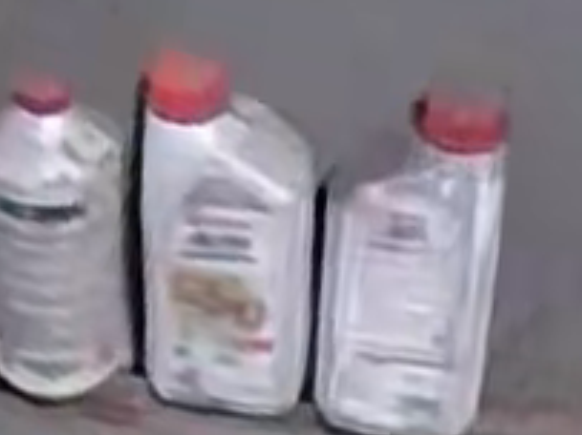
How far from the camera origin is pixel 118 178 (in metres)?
1.054

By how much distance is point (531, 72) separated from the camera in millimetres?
1227

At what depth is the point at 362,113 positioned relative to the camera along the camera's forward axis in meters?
1.366

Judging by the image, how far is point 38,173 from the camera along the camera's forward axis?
1.024 meters

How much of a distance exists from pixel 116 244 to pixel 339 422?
0.611 ft

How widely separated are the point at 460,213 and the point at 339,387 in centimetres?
17.7

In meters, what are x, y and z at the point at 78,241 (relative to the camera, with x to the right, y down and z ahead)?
(-0.119, 0.014, 1.032)

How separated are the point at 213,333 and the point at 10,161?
163mm

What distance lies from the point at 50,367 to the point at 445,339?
0.237 meters

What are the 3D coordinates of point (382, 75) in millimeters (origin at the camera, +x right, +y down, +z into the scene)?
(64, -100, 1320)

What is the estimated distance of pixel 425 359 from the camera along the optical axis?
42.57 inches

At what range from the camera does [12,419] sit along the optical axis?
1218 mm

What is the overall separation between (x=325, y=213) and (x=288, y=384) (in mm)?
139

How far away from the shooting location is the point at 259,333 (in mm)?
1091

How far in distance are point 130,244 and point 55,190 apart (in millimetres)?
80

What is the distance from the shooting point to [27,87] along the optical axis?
1035 mm

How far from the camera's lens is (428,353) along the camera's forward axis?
107.7cm

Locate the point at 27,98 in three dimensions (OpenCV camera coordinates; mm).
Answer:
(-149, -68, 1035)
